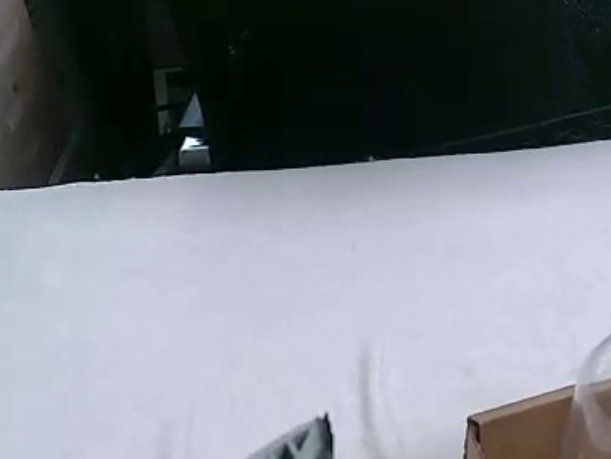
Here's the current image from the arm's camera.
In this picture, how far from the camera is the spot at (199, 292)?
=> 35.0 cm
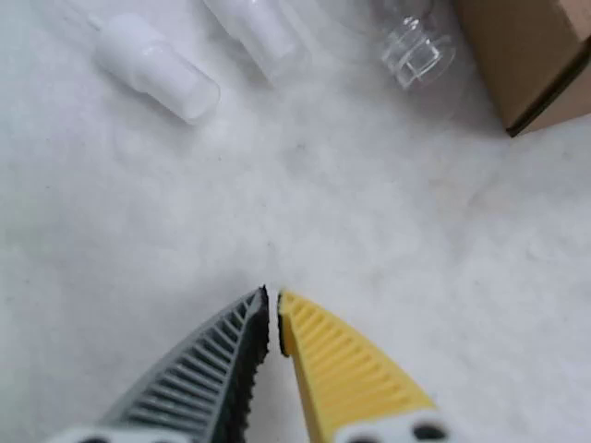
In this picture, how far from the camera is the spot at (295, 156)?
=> 15.4 cm
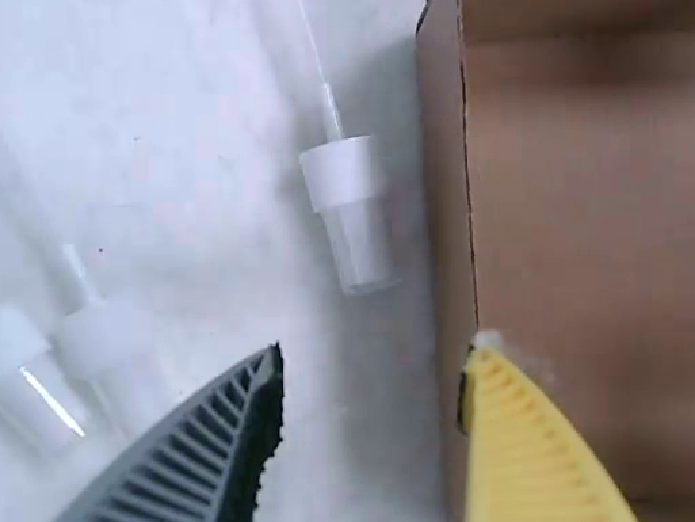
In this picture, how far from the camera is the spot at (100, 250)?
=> 17.7 cm
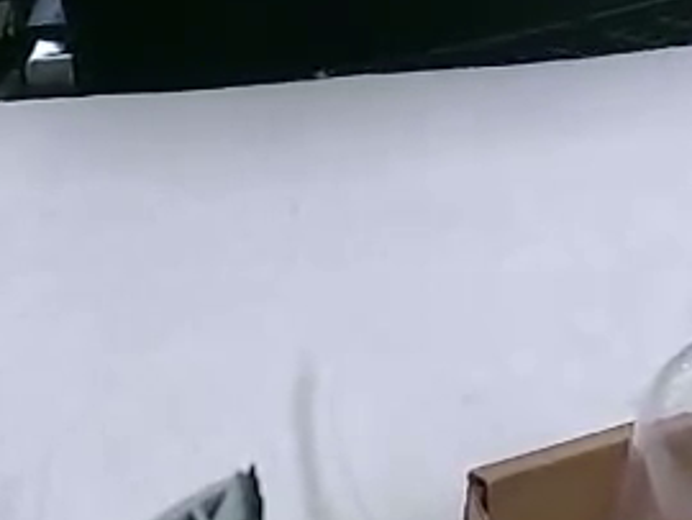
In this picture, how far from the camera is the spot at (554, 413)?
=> 32.8 cm
